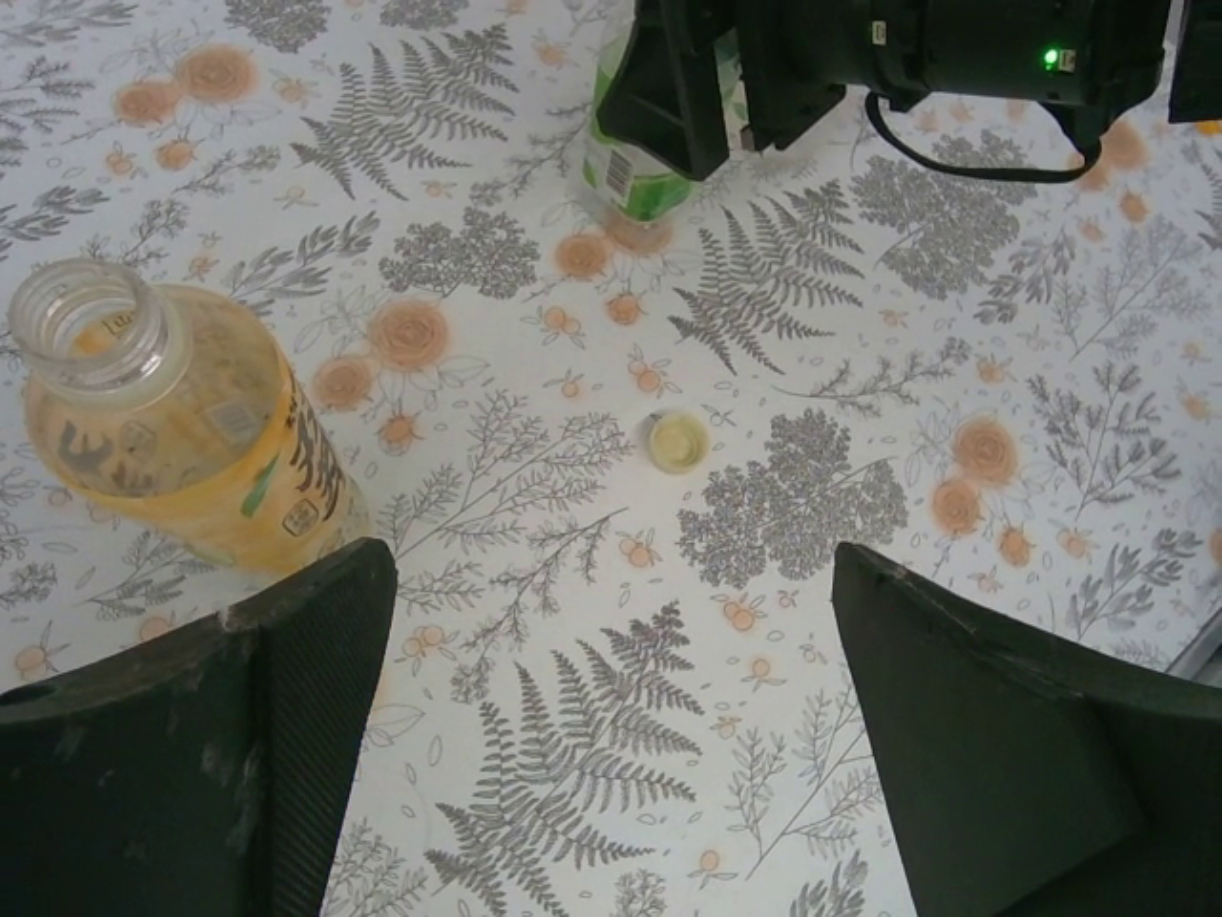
The breadth of the small yellowish bottle cap is about 3.2 centimetres.
The small yellowish bottle cap is at a depth of 39.0 centimetres.
The squat green-tinted bottle appears at a camera distance of 36.6 centimetres.
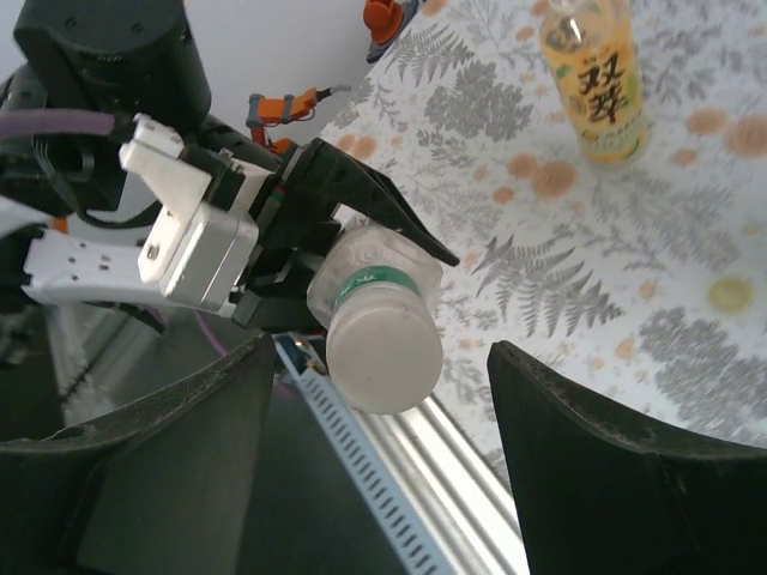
The breadth of the white cap is about 3.8 centimetres.
The white cap is at a depth of 15.6 centimetres.
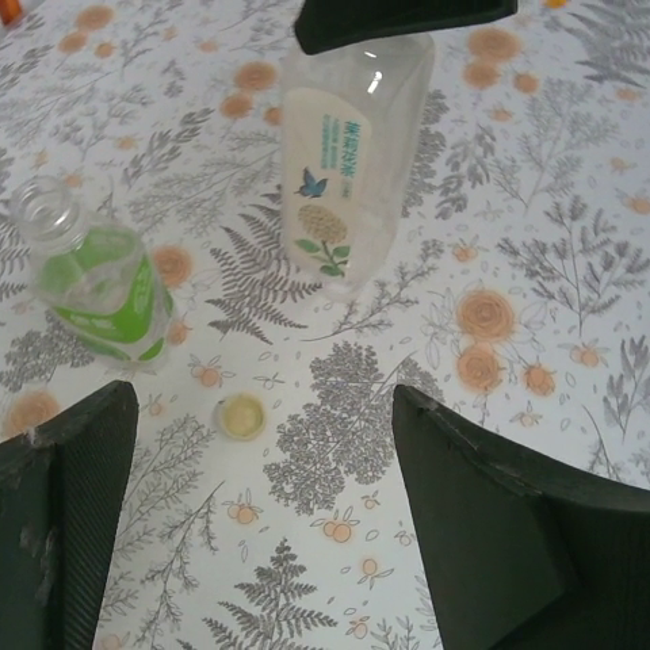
The breadth of the uncapped green-label bottle is about 6.5 centimetres.
The small yellowish cap is at a depth of 35.7 centimetres.
